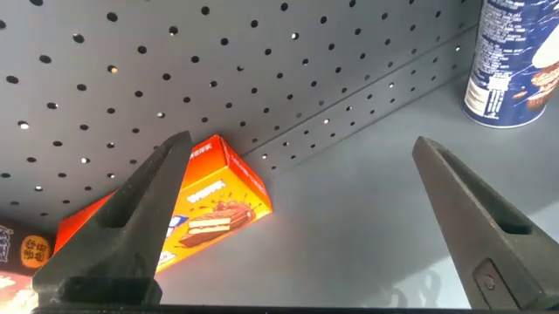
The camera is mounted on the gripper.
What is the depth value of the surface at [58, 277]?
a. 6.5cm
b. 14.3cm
a

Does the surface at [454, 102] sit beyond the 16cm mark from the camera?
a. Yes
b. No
a

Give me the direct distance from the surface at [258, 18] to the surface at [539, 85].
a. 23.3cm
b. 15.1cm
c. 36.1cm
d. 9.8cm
a

